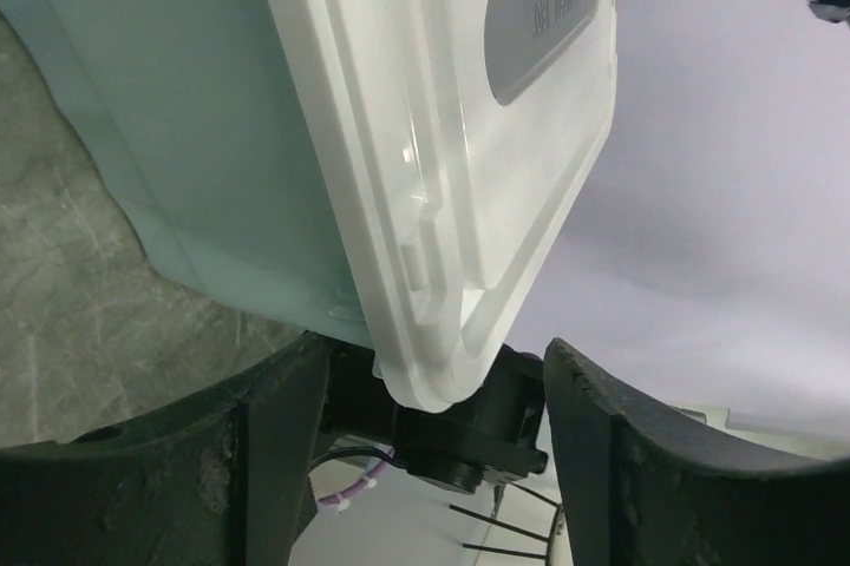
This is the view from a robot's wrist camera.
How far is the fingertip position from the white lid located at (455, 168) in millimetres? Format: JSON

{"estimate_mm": 52}

